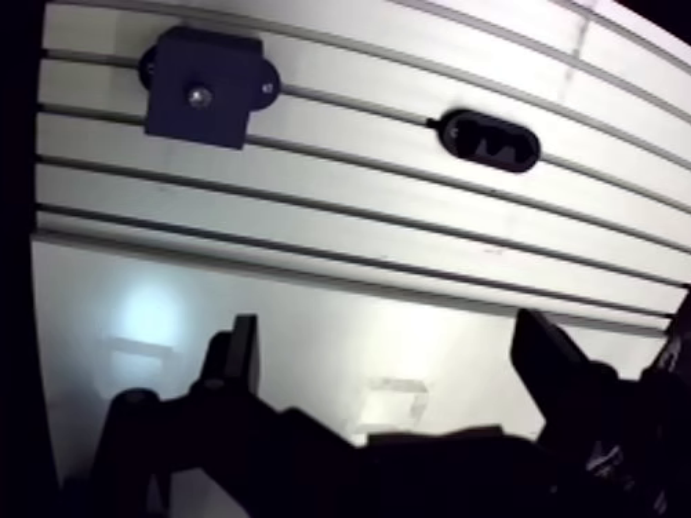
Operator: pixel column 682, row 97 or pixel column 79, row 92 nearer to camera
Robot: Out of pixel column 682, row 97 and pixel column 79, row 92, closest to the camera is pixel column 79, row 92.
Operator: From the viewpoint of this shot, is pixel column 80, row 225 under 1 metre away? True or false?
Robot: true
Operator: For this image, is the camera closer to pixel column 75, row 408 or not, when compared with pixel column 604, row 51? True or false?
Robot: false
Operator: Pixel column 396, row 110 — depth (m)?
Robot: Seen from the camera, pixel column 396, row 110 lies at a depth of 0.457 metres.
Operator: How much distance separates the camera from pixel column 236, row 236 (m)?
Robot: Relative to the camera, pixel column 236, row 236 sits at a depth of 0.496 metres.
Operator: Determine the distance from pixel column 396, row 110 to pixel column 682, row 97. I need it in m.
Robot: In the real scene, pixel column 396, row 110 and pixel column 682, row 97 are separated by 0.326 metres, point to point.
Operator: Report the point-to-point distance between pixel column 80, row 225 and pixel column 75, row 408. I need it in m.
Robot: Measured in 3D, the distance from pixel column 80, row 225 to pixel column 75, row 408 is 0.248 metres.
